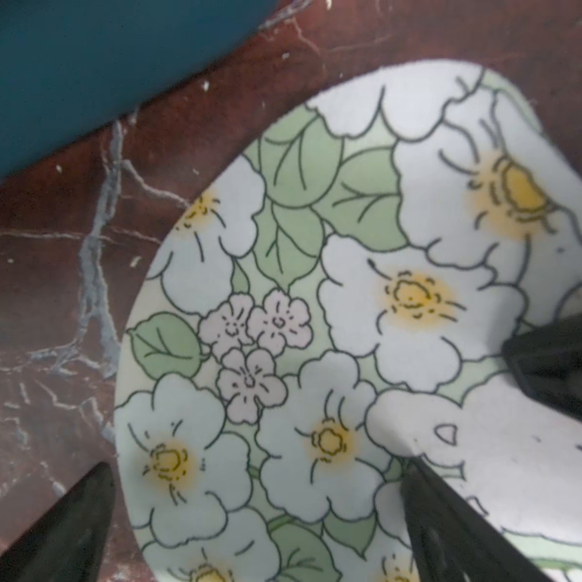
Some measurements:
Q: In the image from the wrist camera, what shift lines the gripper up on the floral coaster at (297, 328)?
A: right 0.011 m, then up 0.036 m
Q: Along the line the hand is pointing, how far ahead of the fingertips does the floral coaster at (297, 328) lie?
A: 0.017 m
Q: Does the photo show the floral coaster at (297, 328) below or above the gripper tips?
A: above
